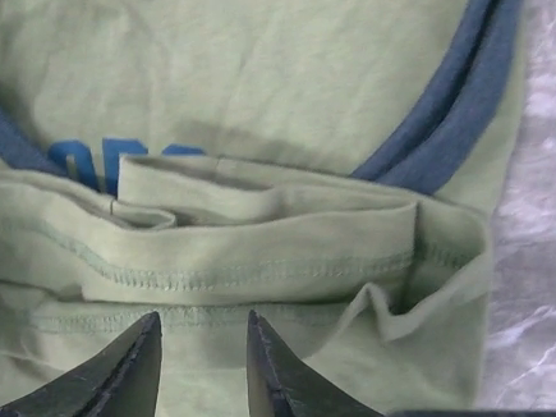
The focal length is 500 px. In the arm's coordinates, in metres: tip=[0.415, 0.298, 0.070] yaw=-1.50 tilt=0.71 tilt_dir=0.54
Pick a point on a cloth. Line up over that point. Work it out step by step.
Cloth: pixel (267, 74)
Where the gripper would land: (224, 306)
Offset right in the image ≈ 0.004 m
Offset up in the image ≈ 0.075 m
Image right, in the arm's axes = (cos(yaw), sin(yaw)) = (cos(-1.50), sin(-1.50)) = (0.071, -0.997)
Image up, in the arm's axes = (-sin(yaw), cos(yaw)) = (0.997, 0.071)
Move = offset right × image right + offset up × image up = 0.004 × (0.071, -0.997) + 0.075 × (0.997, 0.071) = (0.075, 0.001) m
Goal = tip + move = (0.415, 0.298) + (0.075, 0.001) = (0.490, 0.299) m
Distance to move = √(0.075² + 0.001²) = 0.075 m
Lined up before moving (within 0.02 m)? 0.075 ≥ 0.02, so no
